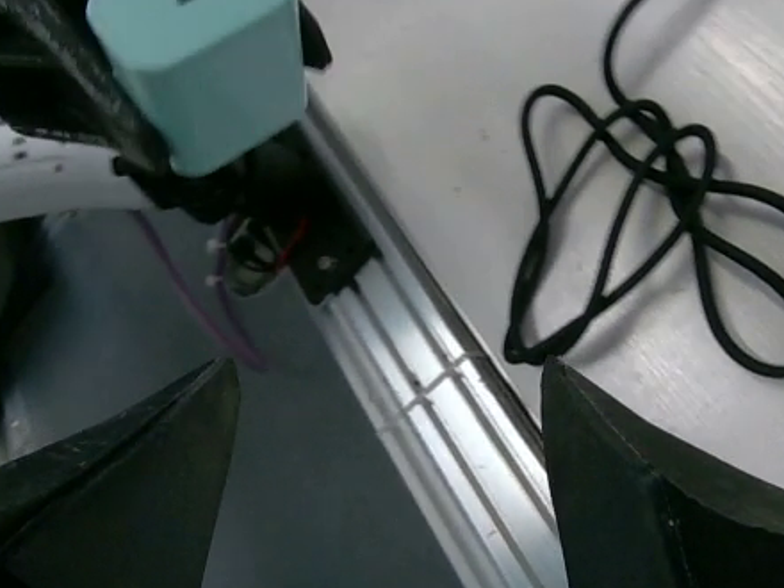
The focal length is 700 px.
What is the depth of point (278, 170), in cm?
51.2
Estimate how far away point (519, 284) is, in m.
0.42
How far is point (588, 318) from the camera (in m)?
0.37
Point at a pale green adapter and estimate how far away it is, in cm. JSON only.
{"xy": [196, 24], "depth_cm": 14.5}
